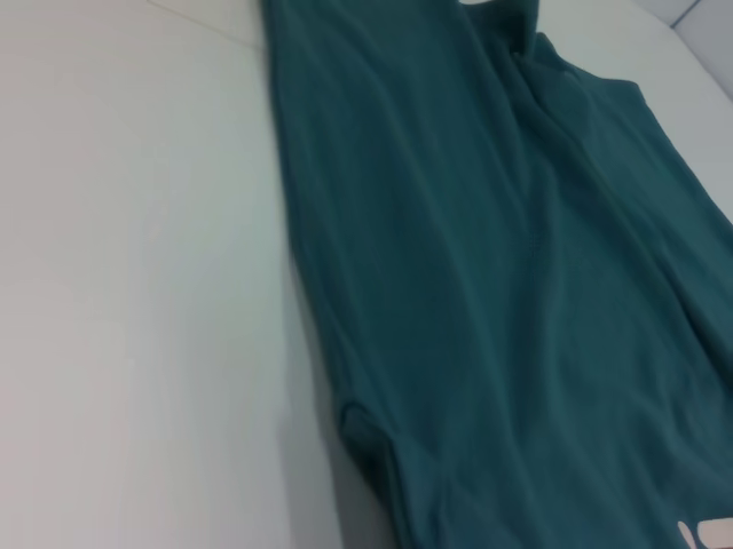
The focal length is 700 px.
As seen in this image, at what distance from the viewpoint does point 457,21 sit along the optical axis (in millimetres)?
529

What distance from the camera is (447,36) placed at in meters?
0.51

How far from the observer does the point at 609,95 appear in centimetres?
65.2

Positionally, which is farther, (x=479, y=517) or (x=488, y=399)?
(x=488, y=399)

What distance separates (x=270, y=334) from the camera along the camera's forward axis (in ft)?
0.80

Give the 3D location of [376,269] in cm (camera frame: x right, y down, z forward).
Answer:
(0.7, -0.4, 29.5)

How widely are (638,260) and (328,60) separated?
22.9 cm

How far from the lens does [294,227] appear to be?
285mm

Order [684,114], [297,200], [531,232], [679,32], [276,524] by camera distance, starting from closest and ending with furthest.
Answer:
[276,524] < [297,200] < [531,232] < [684,114] < [679,32]

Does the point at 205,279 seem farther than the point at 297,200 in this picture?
No

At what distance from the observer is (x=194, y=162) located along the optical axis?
0.910ft

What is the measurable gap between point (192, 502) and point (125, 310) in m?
0.06

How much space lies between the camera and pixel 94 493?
17.7 cm

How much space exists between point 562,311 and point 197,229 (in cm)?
19.8

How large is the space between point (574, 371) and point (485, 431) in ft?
0.30

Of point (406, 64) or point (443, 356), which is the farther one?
point (406, 64)

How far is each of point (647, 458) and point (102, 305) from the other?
246 mm

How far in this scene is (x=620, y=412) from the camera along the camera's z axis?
0.33 metres

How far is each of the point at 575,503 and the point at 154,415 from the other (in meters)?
0.16

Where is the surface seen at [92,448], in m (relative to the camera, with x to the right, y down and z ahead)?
(-0.070, 0.044, 0.184)

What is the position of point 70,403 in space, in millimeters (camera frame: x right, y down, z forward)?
(-77, 33, 188)

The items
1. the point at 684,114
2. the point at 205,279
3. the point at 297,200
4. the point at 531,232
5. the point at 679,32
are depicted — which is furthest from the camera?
the point at 679,32

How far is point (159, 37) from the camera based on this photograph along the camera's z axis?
1.043 feet
